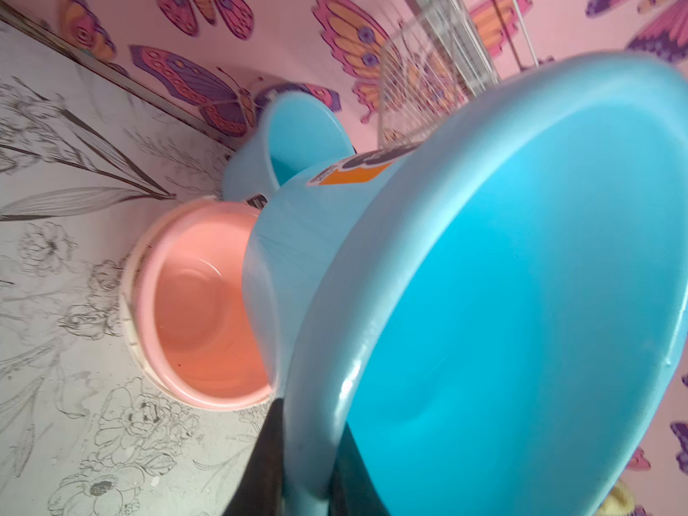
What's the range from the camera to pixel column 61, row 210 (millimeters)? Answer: roughly 331 mm
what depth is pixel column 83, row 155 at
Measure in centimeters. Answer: roughly 35 cm
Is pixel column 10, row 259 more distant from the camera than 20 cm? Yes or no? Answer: yes
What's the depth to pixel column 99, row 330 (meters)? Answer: roughly 0.35 m
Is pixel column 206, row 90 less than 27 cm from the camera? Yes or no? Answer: no
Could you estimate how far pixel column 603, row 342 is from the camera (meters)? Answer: roughly 0.16 m
